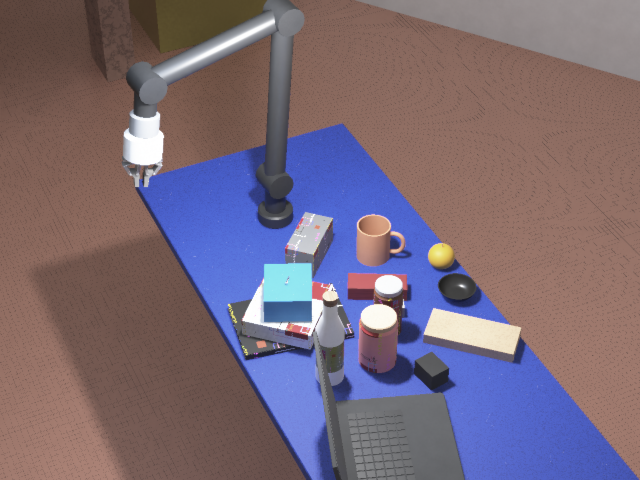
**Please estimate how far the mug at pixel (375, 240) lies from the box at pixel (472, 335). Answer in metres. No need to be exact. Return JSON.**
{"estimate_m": 0.3}

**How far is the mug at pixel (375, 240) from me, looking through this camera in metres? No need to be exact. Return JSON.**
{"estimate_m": 3.0}

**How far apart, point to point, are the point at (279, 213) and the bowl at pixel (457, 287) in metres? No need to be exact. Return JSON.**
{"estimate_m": 0.5}

